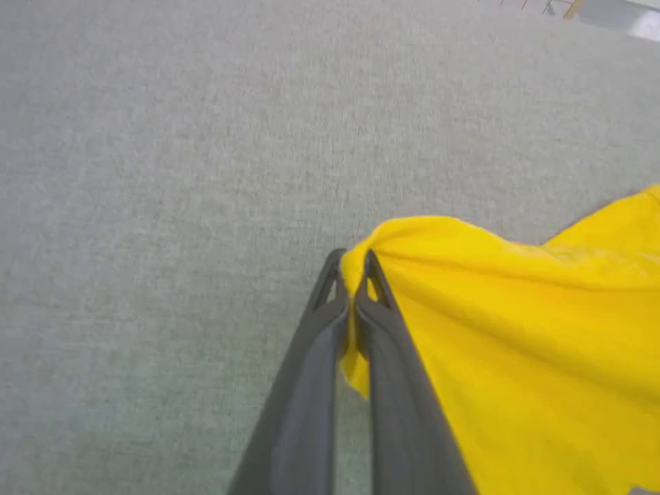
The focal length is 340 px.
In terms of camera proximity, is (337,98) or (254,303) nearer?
(254,303)

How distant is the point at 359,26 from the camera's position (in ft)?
0.683

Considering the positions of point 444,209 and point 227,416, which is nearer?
point 227,416

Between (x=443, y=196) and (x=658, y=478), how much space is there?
150mm

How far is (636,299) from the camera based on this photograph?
0.499 feet

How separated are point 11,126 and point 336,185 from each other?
0.170 m

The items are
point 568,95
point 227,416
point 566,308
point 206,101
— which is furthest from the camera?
point 568,95

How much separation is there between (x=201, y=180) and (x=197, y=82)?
0.064m

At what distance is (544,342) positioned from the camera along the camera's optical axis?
13.9 cm

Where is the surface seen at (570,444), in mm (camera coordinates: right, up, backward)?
(96, -79, -129)

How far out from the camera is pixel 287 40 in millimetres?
197

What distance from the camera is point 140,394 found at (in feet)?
0.412

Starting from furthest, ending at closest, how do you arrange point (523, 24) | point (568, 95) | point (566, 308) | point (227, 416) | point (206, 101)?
point (523, 24) > point (568, 95) > point (206, 101) > point (566, 308) > point (227, 416)

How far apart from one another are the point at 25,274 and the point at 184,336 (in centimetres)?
7.5

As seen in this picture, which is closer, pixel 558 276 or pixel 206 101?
pixel 558 276

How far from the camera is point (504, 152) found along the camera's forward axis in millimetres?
174

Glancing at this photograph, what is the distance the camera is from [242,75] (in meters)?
0.183

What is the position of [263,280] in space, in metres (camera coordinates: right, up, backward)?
(-0.028, -0.013, -0.142)

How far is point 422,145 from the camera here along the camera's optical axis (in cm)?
17.2

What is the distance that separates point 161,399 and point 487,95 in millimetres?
223

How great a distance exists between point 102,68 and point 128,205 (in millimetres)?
94

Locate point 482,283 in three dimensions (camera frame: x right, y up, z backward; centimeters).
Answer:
(6.6, -1.6, -14.4)

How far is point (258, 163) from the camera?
161 millimetres
